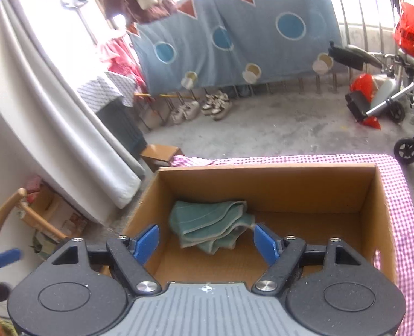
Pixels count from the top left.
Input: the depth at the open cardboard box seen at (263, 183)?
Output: 30 cm
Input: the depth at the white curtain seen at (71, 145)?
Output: 93 cm
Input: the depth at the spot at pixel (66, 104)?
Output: 90 cm
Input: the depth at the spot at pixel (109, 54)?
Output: 161 cm
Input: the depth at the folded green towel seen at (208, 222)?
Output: 36 cm
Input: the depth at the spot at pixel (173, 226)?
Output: 38 cm
